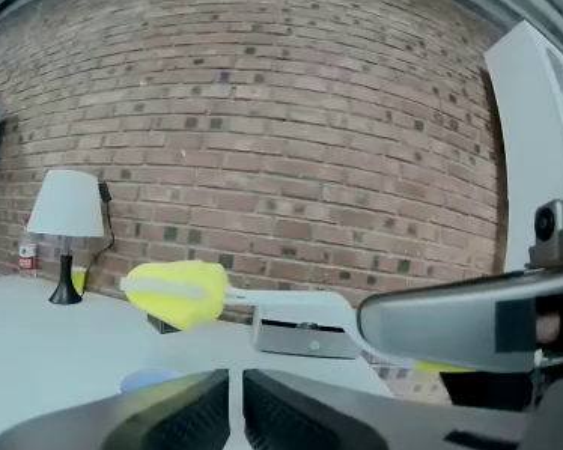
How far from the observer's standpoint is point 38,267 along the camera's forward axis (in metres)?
0.546

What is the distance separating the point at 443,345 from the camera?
0.080 metres

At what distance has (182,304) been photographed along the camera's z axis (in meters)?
0.132

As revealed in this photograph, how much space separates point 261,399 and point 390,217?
702 millimetres

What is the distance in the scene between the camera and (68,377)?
0.636ft

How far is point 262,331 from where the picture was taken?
440 millimetres

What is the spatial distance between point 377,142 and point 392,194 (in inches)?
6.66

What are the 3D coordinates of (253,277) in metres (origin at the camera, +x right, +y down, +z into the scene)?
(-0.077, 0.149, 0.632)

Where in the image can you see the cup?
(148,381)

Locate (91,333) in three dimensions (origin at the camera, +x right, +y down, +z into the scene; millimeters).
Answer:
(-386, 217, 332)

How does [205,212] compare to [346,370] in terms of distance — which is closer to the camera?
[346,370]

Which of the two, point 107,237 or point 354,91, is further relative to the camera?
point 354,91

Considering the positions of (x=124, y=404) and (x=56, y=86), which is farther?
(x=56, y=86)

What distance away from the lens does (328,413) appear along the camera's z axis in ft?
0.202

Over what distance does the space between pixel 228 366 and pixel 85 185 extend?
1.838 ft

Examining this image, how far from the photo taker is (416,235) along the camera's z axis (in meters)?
0.695

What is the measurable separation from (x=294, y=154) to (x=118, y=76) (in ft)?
2.311

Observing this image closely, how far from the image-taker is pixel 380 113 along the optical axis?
717 mm
